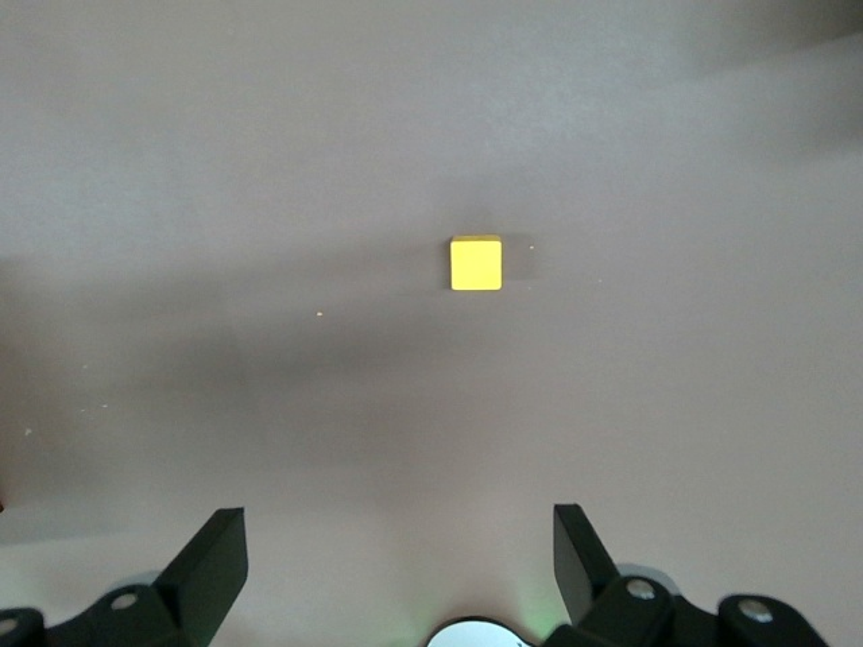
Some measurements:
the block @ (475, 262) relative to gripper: 5.4 cm to the right, 8.1 cm up and 36.6 cm forward
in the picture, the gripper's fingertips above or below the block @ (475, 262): below
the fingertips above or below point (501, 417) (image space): below
